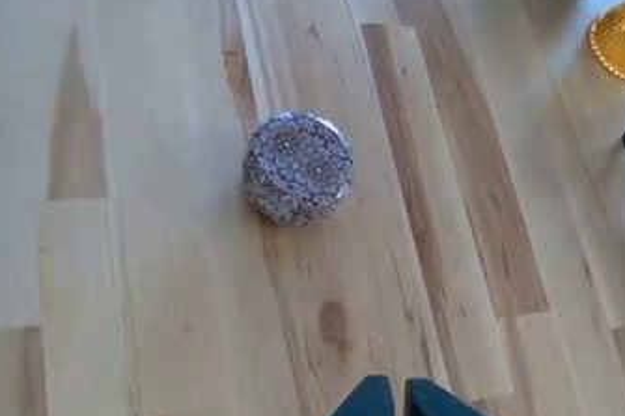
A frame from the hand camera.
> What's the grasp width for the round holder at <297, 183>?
2.4 inches
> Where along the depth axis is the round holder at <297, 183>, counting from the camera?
13.2 inches
